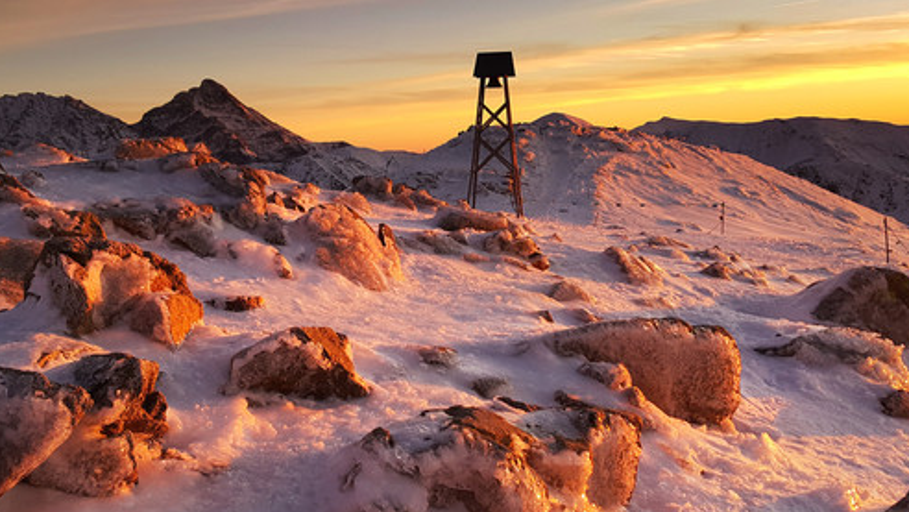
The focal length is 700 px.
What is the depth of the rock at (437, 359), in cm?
560.5
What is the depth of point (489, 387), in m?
5.33
